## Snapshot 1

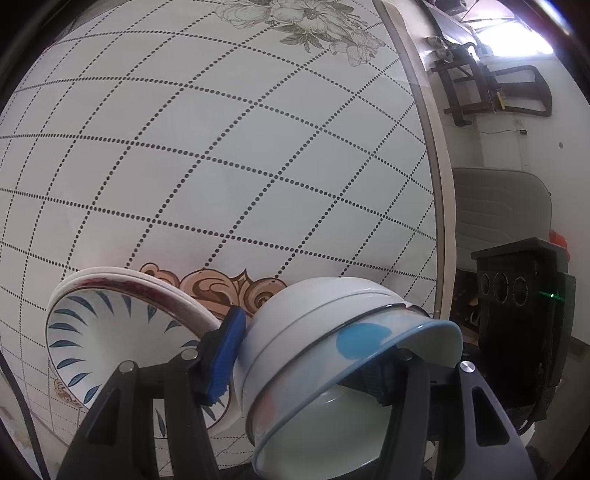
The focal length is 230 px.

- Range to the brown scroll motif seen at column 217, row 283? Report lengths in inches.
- 7.2 inches
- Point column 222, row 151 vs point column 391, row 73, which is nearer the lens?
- Point column 222, row 151
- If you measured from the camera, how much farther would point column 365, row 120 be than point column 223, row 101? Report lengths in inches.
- 2.0 inches
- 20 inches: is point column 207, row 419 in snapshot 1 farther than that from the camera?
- No
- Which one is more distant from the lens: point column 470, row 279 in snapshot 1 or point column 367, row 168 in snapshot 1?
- Point column 470, row 279 in snapshot 1
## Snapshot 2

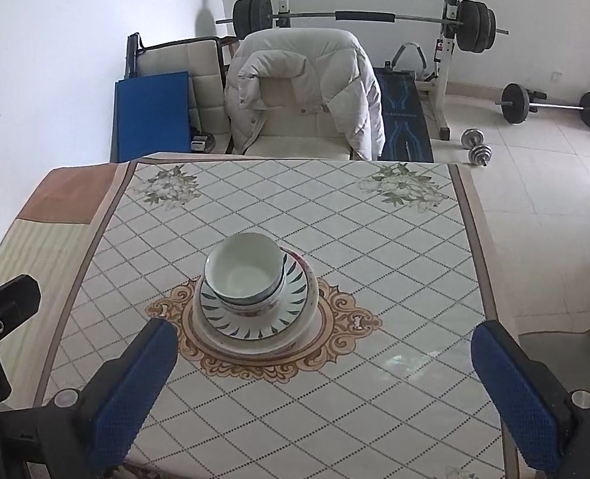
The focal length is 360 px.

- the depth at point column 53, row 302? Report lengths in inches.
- 24.8 inches
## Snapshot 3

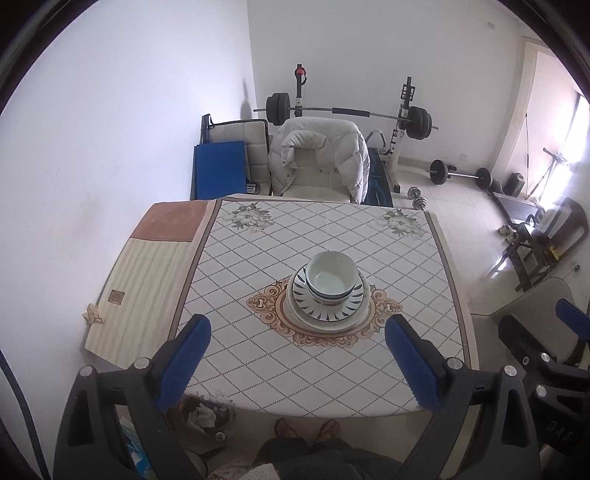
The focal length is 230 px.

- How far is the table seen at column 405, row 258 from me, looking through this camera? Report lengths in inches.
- 25.5 inches
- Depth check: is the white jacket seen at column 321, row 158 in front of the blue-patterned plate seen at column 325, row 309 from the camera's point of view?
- No
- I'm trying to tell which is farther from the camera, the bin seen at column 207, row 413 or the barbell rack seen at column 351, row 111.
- The barbell rack
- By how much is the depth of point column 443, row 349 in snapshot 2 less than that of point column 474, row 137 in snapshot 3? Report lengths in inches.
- 50.3 inches
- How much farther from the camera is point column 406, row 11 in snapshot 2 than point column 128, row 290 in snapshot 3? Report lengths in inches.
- 50.2 inches
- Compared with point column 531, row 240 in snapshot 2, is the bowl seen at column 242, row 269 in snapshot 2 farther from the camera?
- No
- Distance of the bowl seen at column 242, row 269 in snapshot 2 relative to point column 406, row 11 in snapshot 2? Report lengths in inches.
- 84.6 inches
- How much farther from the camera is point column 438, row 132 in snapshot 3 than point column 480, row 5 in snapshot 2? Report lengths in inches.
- 19.2 inches
